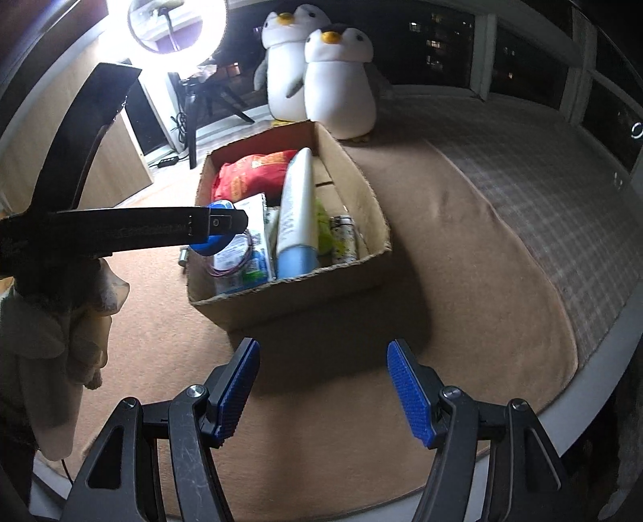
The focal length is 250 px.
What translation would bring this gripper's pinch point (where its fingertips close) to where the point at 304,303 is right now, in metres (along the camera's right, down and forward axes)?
(-0.016, -0.016, 0.079)

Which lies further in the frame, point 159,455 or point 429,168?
point 429,168

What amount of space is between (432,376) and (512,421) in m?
0.038

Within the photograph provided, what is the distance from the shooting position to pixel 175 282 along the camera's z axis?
269 mm

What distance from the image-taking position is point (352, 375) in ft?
0.638

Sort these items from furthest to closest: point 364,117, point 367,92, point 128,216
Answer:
point 364,117
point 367,92
point 128,216

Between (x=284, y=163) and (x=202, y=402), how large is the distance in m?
0.262

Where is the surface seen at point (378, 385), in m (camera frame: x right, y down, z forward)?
(0.046, 0.087, 0.187)

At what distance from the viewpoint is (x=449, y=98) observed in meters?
0.507

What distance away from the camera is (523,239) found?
24.3cm

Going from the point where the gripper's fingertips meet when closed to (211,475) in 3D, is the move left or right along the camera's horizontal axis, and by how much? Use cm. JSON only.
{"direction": "left", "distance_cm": 2.9}

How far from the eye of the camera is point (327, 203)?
29.6cm

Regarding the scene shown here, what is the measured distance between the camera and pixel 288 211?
0.675 ft

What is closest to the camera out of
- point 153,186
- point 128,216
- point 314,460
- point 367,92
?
point 128,216

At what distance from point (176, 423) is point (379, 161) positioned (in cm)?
38.1

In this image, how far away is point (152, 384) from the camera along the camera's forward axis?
0.667 ft

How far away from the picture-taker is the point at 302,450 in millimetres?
165

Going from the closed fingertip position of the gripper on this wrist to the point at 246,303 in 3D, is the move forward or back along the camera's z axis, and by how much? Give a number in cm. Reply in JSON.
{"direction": "forward", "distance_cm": 5.3}

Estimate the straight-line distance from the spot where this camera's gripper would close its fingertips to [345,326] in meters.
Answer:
0.090

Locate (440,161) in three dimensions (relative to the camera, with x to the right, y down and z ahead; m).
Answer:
(0.186, -0.186, 0.330)

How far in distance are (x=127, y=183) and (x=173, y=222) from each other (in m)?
0.518

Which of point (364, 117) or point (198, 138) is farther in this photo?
point (198, 138)

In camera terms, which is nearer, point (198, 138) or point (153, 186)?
point (153, 186)

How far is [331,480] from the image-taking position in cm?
14.9

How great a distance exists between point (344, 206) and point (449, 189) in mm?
153

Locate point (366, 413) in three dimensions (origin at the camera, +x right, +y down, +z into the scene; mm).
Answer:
(35, 108, 176)

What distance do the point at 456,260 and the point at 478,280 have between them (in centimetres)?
3.3
